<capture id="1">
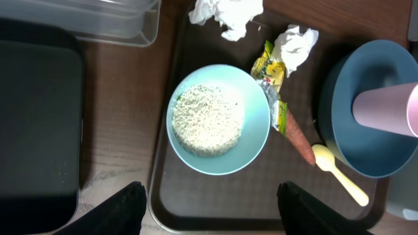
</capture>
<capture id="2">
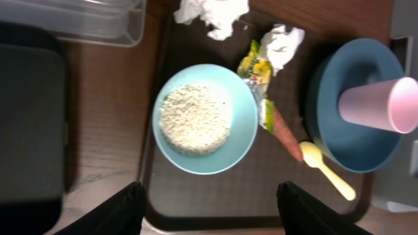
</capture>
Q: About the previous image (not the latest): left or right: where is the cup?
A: Right.
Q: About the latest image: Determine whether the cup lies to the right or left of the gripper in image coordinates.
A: Right.
